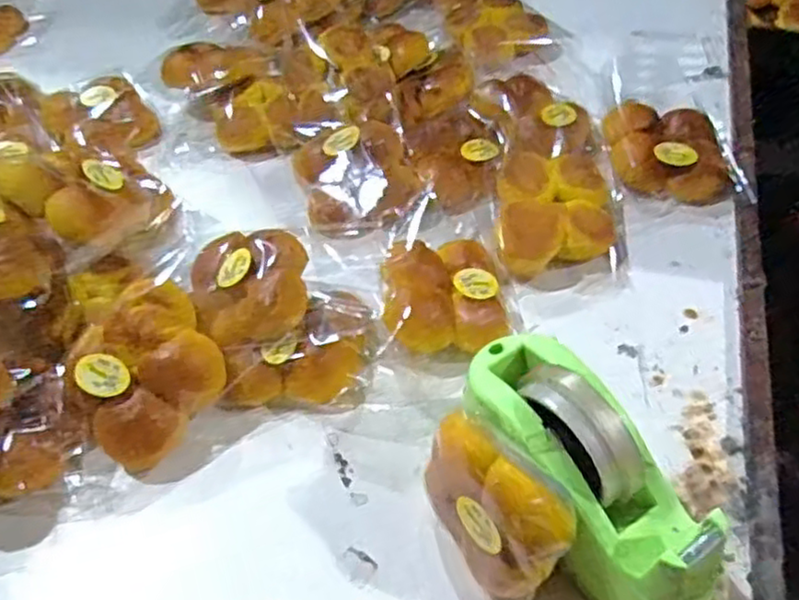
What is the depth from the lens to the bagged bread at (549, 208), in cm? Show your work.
Edges: (527, 151), (527, 281)
True size parallel to the image plane ≈ 11.8 cm
Apparent size = 281 − 151 = 130 px
Focal length ≈ 710 px
Distance from the camera = focal length × true size / apparent size = 710 × 11.8 / 130 = 64.4 cm
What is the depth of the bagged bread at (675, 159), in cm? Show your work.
Edges: (610, 159), (725, 159)
True size parallel to the image plane ≈ 11.5 cm
Apparent size = 725 − 610 = 115 px
Distance from the camera = focal length × true size / apparent size = 710 × 11.5 / 115 = 71.0 cm
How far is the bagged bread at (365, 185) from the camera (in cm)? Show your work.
Edges: (307, 214), (420, 177)
True size parallel to the image plane ≈ 11.6 cm
Apparent size = √((420 − 307)² + (214 − 177)²) = 119 px
Distance from the camera = focal length × true size / apparent size = 710 × 11.6 / 119 = 69.2 cm
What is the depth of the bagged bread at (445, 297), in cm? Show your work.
Edges: (383, 314), (507, 314)
True size parallel to the image plane ≈ 10.7 cm
Apparent size = 507 − 383 = 124 px
Distance from the camera = focal length × true size / apparent size = 710 × 10.7 / 124 = 61.3 cm
